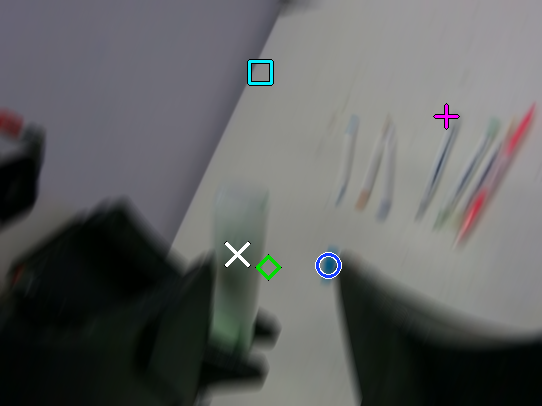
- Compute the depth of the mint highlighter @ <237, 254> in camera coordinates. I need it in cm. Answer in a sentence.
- The photo places the mint highlighter @ <237, 254> at a depth of 13.6 cm.
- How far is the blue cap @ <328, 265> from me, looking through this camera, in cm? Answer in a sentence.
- The blue cap @ <328, 265> lies at roughly 41.5 cm from the camera.
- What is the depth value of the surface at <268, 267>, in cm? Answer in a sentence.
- The surface at <268, 267> is at a depth of 49.9 cm.
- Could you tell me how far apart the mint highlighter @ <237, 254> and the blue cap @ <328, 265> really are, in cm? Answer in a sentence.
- The Euclidean distance from the mint highlighter @ <237, 254> to the blue cap @ <328, 265> measures 29.6 cm.
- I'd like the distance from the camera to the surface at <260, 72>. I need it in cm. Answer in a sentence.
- The camera's distance to the surface at <260, 72> comes out to 70.1 cm.
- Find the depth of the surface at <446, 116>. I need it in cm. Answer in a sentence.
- Relative to the camera, the surface at <446, 116> sits at a depth of 37.5 cm.
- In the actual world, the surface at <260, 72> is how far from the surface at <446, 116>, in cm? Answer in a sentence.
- The distance separating the surface at <260, 72> and the surface at <446, 116> is roughly 43.8 cm.
